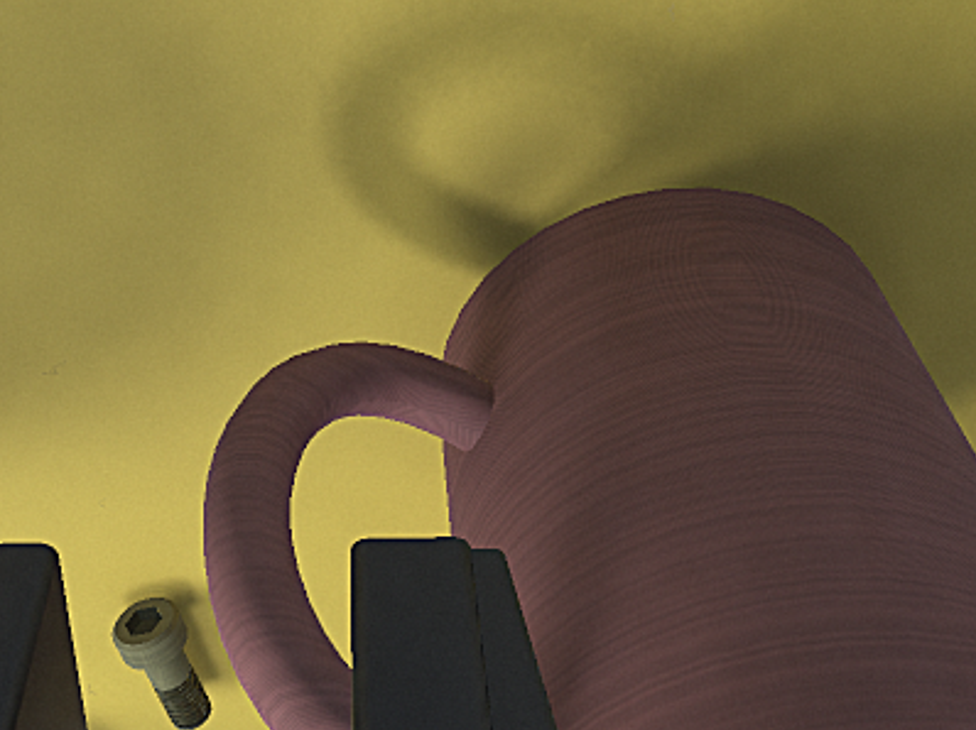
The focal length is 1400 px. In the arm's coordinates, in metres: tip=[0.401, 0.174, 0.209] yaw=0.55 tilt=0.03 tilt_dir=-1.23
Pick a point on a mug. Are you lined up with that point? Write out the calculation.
Mug: pixel (685, 508)
Where the gripper would land: (277, 57)
Offset right in the picture ≈ 0.046 m
Offset up in the picture ≈ -0.023 m
Picture right, in the arm's axes = (cos(yaw), sin(yaw)) = (cos(0.55), sin(0.55)) = (0.853, 0.523)
Picture up, in the arm's axes = (-sin(yaw), cos(yaw)) = (-0.523, 0.853)
Move = offset right * picture right + offset up * picture up = 0.046 * (0.853, 0.523) + (-0.023) * (-0.523, 0.853) = (0.051, 0.004) m
Goal = tip + move = (0.401, 0.174) + (0.051, 0.004) = (0.452, 0.178) m
Length of the move = sqrt(0.051^2 + 0.004^2) = 0.051 m
Lined up (within 0.02 m)? 0.051 >= 0.02, so no
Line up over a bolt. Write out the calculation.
Bolt: pixel (160, 652)
Where the gripper would land: (277, 57)
Offset right in the picture ≈ -0.024 m
Offset up in the picture ≈ -0.105 m
Picture right, in the arm's axes = (cos(yaw), sin(yaw)) = (cos(0.55), sin(0.55)) = (0.853, 0.523)
Picture up, in the arm's axes = (-sin(yaw), cos(yaw)) = (-0.523, 0.853)
Move = offset right * picture right + offset up * picture up = -0.024 * (0.853, 0.523) + (-0.105) * (-0.523, 0.853) = (0.034, -0.102) m
Goal = tip + move = (0.401, 0.174) + (0.034, -0.102) = (0.435, 0.072) m
Length of the move = sqrt(0.034^2 + (-0.102)^2) = 0.108 m
Lined up before the move (within 0.02 m)? 0.108 >= 0.02, so no
